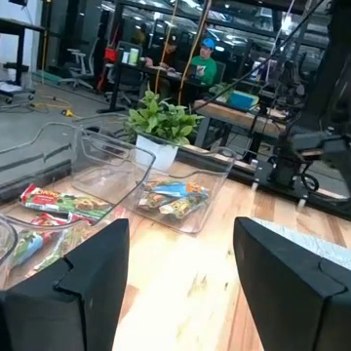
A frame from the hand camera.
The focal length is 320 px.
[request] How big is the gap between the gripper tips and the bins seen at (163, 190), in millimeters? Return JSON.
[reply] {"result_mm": 428}
